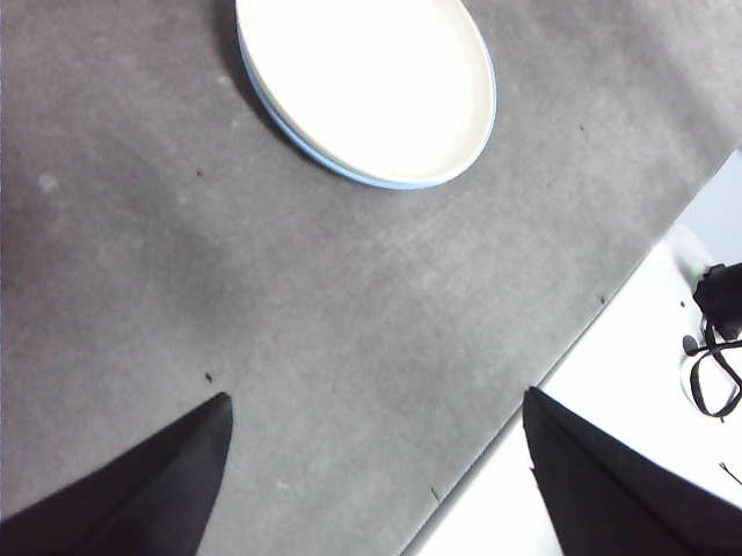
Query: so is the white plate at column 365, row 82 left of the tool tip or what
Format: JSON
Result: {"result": true}
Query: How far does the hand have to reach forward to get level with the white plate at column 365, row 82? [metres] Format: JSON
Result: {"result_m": 0.312}
